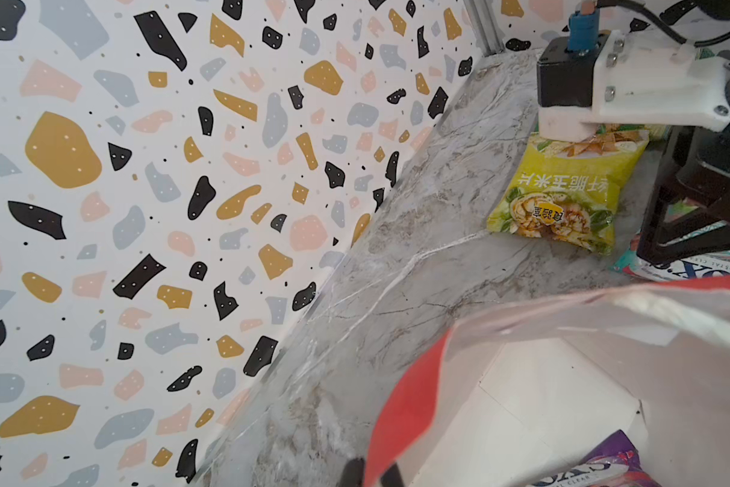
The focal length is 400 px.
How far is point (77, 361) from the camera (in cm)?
43.0
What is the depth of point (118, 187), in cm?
42.8
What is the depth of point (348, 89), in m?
0.598
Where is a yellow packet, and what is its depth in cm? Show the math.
Location: (559, 202)
Edge pixels: (519, 164), (618, 197)
Size in pixels = √((618 − 519)² + (197 − 164)²) = 104 px
True size ≈ 10.6 cm
Depth = focal length × true size ÷ size in pixels = 400 × 10.6 ÷ 104 = 40.8 cm
